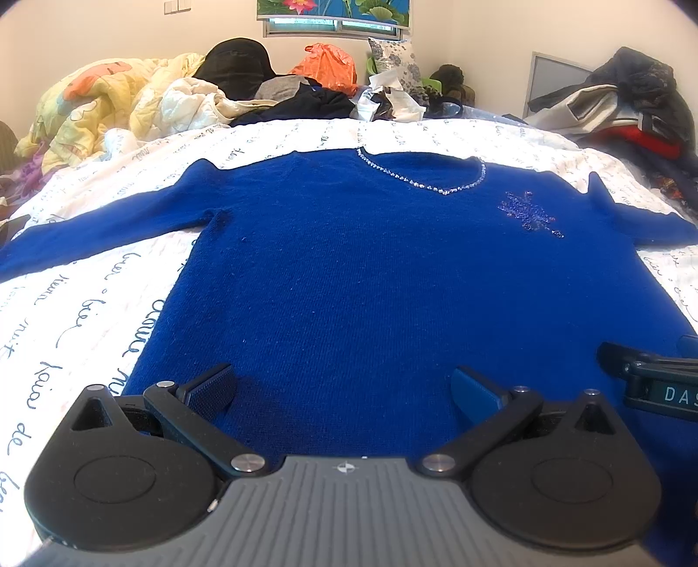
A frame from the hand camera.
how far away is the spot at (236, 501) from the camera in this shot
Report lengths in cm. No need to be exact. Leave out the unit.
5
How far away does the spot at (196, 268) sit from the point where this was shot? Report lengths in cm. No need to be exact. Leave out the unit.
20
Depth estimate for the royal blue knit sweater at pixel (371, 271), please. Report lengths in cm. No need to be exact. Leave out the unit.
21
